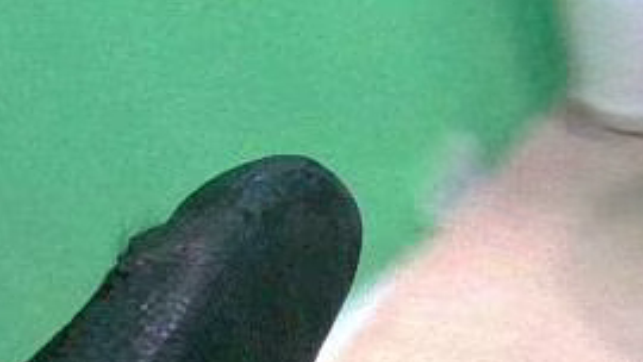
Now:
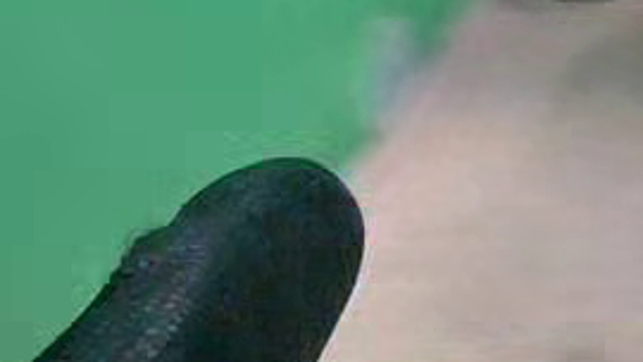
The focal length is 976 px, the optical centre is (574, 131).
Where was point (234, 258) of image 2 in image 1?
on the gripper
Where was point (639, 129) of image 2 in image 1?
out of view
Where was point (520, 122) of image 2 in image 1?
[554, 236]
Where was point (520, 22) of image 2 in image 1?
[577, 148]
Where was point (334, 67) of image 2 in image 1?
[405, 168]
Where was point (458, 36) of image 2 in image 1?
[522, 153]
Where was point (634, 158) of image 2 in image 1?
[639, 282]
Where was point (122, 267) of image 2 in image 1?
on the gripper
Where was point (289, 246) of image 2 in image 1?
on the gripper
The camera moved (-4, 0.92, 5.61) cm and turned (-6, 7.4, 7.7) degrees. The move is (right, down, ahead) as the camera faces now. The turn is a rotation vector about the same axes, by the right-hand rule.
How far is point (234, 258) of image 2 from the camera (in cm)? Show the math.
In image 1: it moves with the camera, so can't triangulate
Depth by eye ≈ 7.5 cm
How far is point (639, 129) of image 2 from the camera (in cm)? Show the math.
In image 1: out of view, so can't triangulate
Depth by eye ≈ 34.8 cm
